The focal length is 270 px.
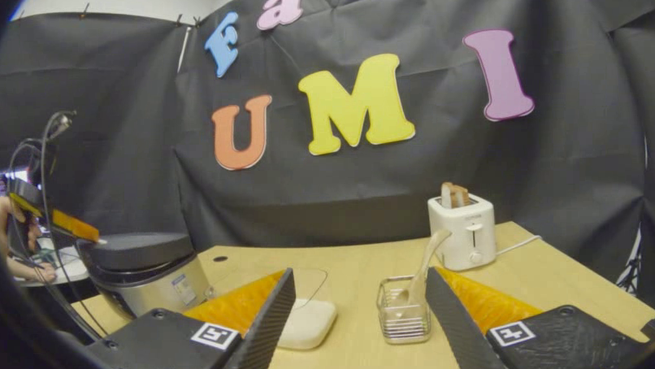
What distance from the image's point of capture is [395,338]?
0.240 meters

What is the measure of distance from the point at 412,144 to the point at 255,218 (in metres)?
0.474

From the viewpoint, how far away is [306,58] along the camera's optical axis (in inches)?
25.16

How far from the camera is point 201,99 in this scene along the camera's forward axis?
2.645 feet

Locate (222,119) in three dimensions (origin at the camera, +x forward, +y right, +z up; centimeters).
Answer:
(75.9, -32.7, 22.4)

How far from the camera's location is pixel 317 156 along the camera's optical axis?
64.8 centimetres

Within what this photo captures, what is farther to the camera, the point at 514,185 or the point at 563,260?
the point at 514,185

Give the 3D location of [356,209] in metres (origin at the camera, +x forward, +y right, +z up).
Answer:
(0.621, 0.067, -0.065)

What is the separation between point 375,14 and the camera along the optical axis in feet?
1.751

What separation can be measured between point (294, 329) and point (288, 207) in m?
0.433

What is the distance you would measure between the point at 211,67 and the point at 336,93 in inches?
21.01

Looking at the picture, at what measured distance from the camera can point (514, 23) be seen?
1.229 ft

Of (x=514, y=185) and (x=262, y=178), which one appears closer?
(x=514, y=185)

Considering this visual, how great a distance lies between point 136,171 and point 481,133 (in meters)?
1.056

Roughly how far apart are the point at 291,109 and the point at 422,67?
1.133ft

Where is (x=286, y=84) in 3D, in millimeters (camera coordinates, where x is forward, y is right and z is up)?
(677, -115, 304)

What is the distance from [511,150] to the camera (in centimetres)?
48.4

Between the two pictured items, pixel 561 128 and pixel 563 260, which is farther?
pixel 561 128

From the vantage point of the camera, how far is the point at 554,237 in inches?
18.18

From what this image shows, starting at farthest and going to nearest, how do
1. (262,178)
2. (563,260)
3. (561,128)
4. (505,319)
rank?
1. (262,178)
2. (561,128)
3. (563,260)
4. (505,319)

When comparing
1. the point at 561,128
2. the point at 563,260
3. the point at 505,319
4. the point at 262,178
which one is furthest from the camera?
the point at 262,178

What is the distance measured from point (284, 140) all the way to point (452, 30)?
51.3 cm

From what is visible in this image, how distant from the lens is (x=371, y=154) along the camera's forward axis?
1.948 feet
